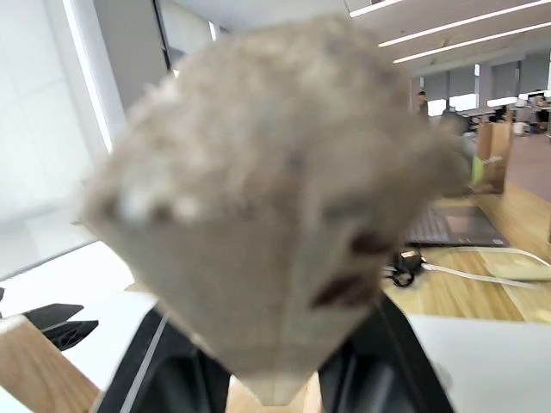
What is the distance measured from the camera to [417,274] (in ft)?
1.850

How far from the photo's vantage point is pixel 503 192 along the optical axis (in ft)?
3.281

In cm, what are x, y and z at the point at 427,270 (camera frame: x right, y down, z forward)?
(33.5, 10.8, 57.6)

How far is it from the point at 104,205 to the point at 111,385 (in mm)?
38

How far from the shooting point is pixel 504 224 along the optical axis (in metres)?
0.732

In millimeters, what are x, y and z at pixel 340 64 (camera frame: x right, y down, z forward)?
(12, -29, 49)

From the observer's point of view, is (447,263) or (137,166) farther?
(447,263)

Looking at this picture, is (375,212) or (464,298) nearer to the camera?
(375,212)

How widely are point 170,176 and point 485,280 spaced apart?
2.123ft

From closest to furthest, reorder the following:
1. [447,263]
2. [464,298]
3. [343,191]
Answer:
[343,191]
[464,298]
[447,263]

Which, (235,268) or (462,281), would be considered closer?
(235,268)

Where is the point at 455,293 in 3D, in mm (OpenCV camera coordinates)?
(336, 135, 489)

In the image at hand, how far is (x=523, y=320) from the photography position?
0.401 m

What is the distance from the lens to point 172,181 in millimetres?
42

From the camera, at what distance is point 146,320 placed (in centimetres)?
6.4

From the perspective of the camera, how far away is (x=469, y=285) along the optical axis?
0.507m

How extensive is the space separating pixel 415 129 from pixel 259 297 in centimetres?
4.2

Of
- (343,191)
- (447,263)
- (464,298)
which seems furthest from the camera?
(447,263)

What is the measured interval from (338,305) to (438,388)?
2.5cm

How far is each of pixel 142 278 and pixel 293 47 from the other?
0.052 metres

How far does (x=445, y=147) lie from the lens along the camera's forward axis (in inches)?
1.86

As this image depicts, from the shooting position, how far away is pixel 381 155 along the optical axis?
4.3 cm
